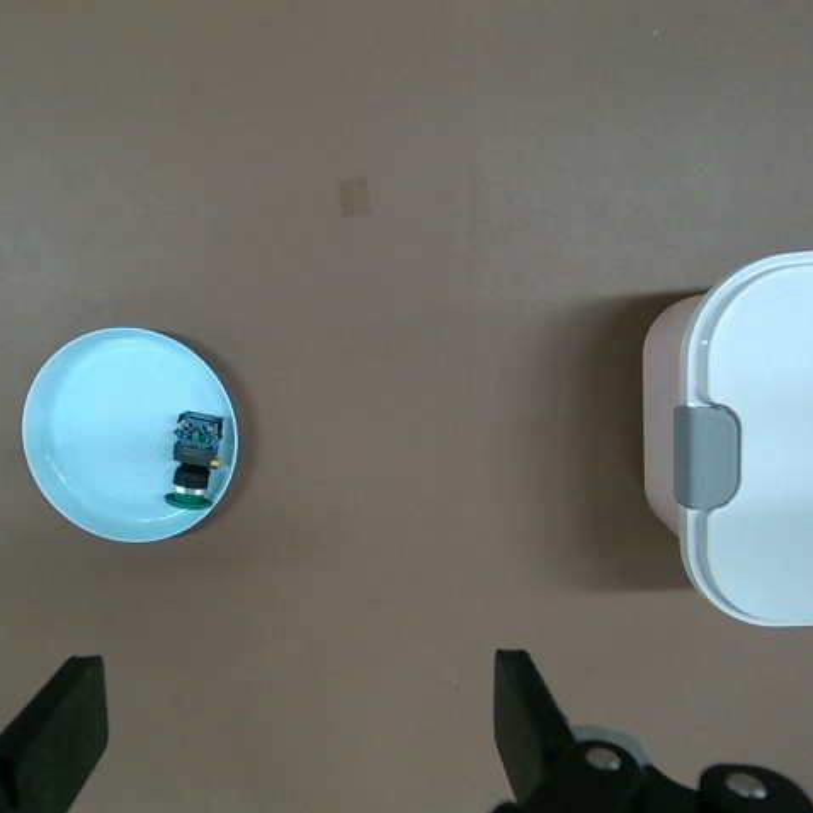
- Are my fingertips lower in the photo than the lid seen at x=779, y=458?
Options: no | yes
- yes
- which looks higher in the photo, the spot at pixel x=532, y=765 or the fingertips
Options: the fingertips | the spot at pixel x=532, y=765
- the fingertips
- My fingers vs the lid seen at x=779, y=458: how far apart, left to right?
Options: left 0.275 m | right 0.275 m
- right 0.275 m
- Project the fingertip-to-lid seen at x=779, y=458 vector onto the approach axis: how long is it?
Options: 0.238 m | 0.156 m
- 0.238 m
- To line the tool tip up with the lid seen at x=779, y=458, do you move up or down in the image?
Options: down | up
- up
